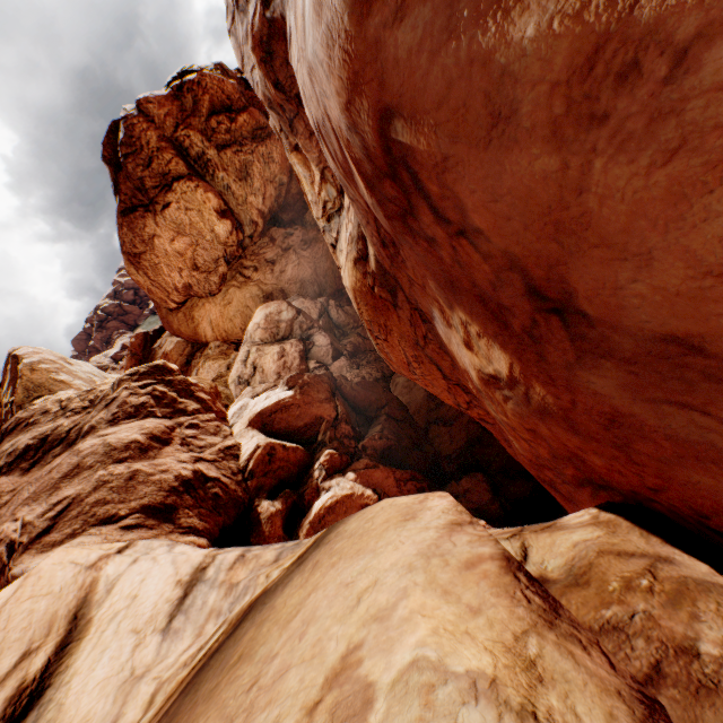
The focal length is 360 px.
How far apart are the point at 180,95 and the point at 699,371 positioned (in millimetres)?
37757

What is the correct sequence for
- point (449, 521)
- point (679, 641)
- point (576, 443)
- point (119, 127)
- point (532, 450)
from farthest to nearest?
point (119, 127) → point (532, 450) → point (576, 443) → point (679, 641) → point (449, 521)

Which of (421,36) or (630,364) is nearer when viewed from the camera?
(421,36)

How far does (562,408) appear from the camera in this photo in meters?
5.26

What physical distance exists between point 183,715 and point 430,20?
5.67 m

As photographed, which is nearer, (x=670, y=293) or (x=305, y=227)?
(x=670, y=293)

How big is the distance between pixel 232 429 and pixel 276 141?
24659 mm

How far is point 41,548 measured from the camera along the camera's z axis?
1380cm

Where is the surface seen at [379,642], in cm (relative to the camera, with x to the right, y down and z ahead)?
(10, 155, 200)

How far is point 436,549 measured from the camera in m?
2.73

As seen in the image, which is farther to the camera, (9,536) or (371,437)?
(371,437)

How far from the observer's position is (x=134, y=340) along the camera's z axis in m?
46.1

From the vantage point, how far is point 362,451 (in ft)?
67.2

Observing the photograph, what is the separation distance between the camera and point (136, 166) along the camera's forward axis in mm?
30797

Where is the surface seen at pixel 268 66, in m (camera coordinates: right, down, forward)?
(-2.68, -8.51, 10.41)

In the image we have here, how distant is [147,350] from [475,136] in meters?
52.7

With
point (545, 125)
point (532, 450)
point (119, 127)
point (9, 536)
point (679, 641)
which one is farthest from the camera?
point (119, 127)

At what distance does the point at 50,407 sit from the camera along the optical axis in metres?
21.6

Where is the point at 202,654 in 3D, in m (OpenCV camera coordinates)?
(-1.42, 2.63, 3.24)

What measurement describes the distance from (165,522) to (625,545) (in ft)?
52.1

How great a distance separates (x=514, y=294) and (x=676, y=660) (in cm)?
416

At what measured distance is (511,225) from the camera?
3.72 metres

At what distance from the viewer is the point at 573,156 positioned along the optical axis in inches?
106
